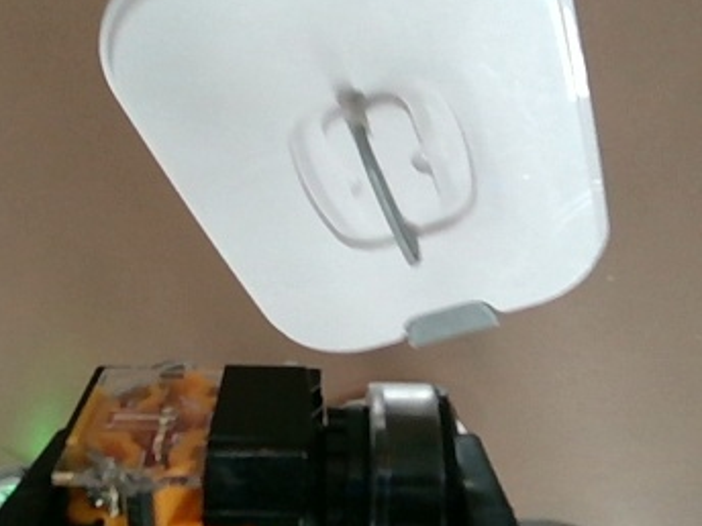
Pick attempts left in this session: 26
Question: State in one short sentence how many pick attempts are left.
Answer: There are 26 pick attempts left.

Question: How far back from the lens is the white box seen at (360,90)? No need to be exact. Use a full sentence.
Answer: The camera depth at the white box seen at (360,90) is 42 cm.

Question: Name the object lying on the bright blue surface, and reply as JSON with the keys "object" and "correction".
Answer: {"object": "white plastic lid or tray", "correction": "The surface is brown, not bright blue."}

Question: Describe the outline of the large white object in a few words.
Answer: Four-sided with rounded corners

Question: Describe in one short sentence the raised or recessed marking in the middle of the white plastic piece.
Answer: It has a rounded, ring-like outline moulded into its middle.

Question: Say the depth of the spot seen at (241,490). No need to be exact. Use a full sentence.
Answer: The camera is separated from the spot seen at (241,490) by 12 cm.

